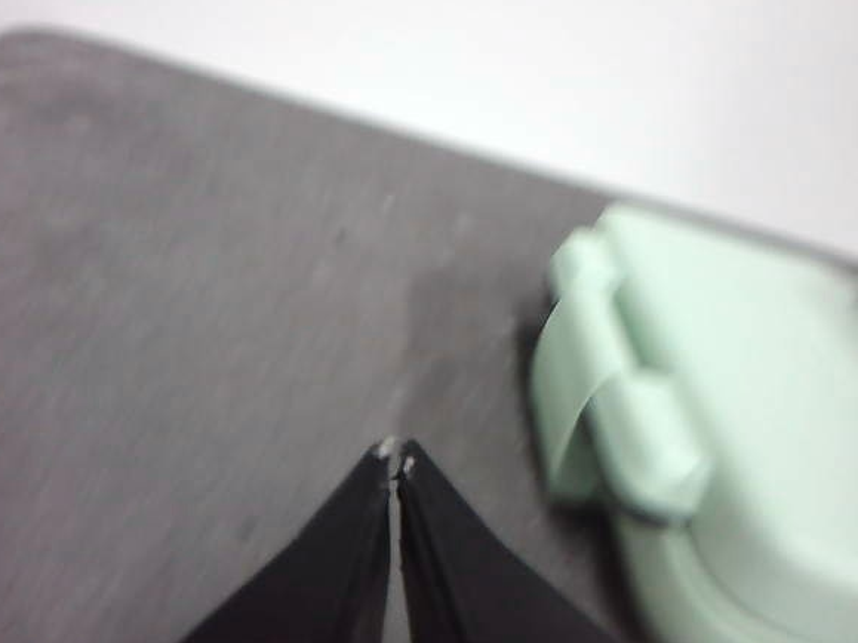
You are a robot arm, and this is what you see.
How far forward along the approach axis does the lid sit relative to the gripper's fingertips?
14.7cm

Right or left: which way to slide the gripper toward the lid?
Right

